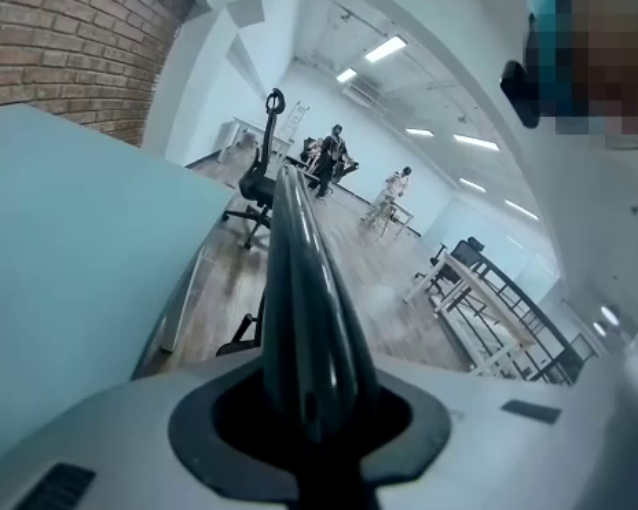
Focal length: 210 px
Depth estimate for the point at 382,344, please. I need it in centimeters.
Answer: about 171.5 cm
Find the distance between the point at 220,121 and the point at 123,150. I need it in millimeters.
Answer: about 3131 mm
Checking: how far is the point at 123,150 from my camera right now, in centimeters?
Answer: about 33.9 cm
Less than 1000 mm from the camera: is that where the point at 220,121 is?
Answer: no
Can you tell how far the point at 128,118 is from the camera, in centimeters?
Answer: about 81.1 cm
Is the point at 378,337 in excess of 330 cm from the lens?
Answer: no
